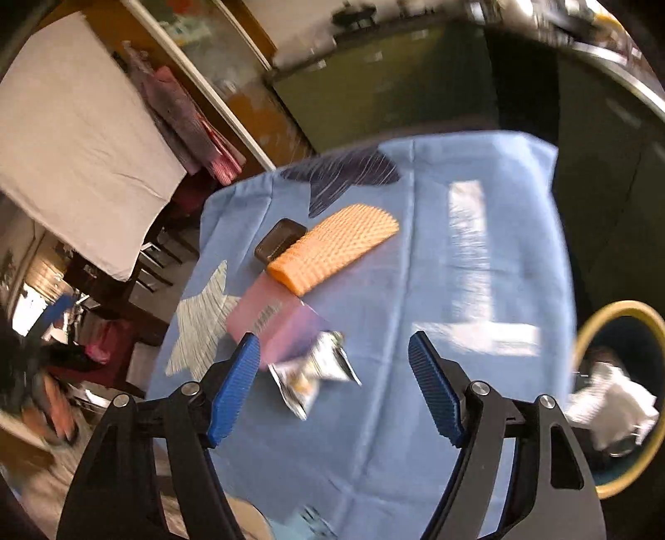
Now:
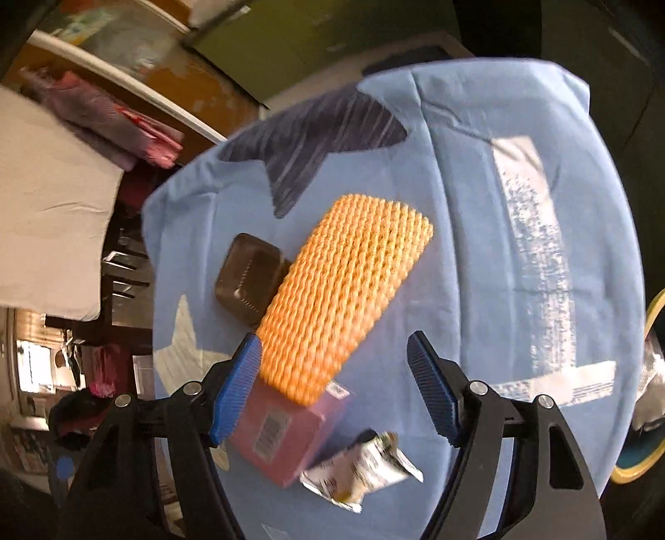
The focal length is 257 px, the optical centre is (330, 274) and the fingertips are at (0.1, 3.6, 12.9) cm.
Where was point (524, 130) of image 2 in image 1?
[477, 176]
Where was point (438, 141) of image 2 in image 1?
[418, 182]
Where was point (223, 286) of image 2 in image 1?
[261, 249]
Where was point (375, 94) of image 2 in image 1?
[387, 152]
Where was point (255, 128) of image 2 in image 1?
[310, 162]
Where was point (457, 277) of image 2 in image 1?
[408, 255]
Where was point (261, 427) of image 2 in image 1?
[258, 314]
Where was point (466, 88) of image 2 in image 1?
[444, 151]
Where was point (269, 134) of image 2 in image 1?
[318, 167]
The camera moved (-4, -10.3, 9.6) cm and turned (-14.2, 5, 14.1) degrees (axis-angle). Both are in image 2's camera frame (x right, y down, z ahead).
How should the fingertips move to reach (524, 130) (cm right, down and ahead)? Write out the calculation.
Match in image 1: (477, 176)
Lens distortion: too large to triangulate
Depth: about 13.5 cm
Right of the camera: about 15.6 cm
Down from the camera: about -11.5 cm
From the fingertips = (right, down, depth) - fingertips = (15.6, -11.5, 13.5) - (0.1, 3.6, 12.9) = (15.5, -15.1, 0.6) cm
Between the fingers? no
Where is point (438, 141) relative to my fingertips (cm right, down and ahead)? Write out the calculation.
Match in image 1: (418, 182)
Lens distortion: too large to triangulate
Depth: about 17.4 cm
Right of the camera: about 8.8 cm
Down from the camera: about -10.8 cm
From the fingertips = (right, down, depth) - fingertips = (8.8, -10.8, 17.4) - (0.1, 3.6, 12.9) = (8.7, -14.4, 4.5) cm
Between the fingers? no
